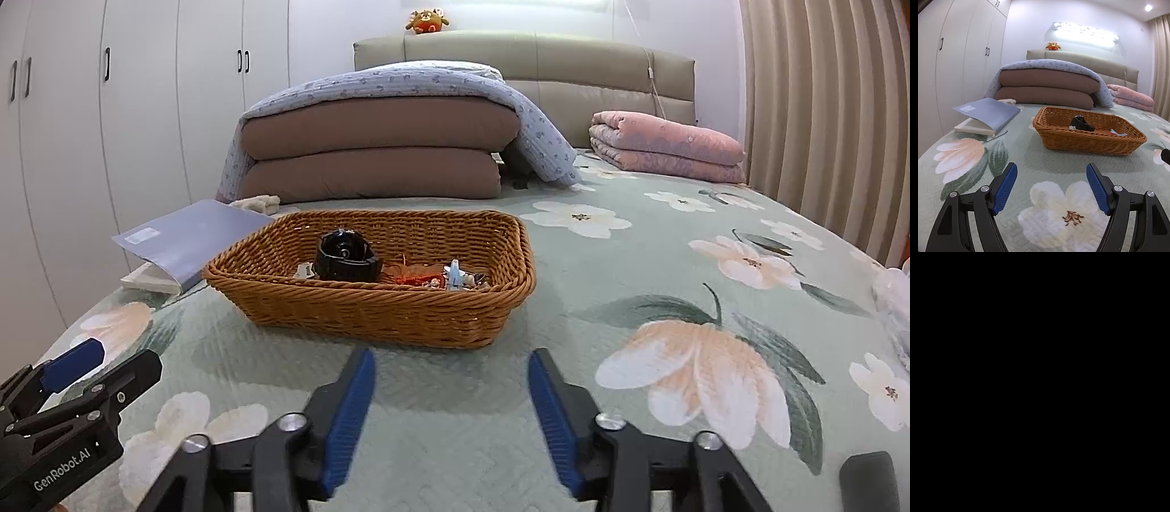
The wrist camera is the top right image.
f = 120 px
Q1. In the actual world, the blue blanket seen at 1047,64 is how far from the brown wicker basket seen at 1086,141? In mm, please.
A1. 572

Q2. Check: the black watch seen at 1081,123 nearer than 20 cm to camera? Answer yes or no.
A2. no

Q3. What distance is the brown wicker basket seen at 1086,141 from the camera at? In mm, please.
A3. 239

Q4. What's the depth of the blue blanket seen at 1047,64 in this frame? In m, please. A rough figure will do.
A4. 0.64

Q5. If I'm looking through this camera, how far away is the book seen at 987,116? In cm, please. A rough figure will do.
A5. 36

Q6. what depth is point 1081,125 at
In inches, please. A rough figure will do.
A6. 11

